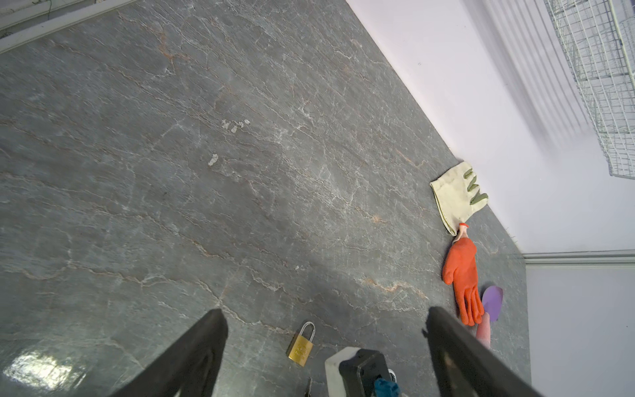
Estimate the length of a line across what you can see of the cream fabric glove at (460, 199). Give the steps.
Real size: about 13.5 cm
Opposite edges: (445, 172), (469, 216)
Size in the image = sqrt((469 - 445)^2 + (216 - 172)^2) = 50 px
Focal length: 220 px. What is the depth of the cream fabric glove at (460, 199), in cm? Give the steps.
Distance from the camera = focal length * real size / size in the image = 220 * 13.5 / 50 = 59.4 cm
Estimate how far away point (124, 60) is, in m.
0.233
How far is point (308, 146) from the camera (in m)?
0.347
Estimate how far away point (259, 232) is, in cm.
27.4
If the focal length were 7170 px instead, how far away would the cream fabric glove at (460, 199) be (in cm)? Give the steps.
Distance from the camera = focal length * real size / size in the image = 7170 * 13.5 / 50 = 1935.9 cm
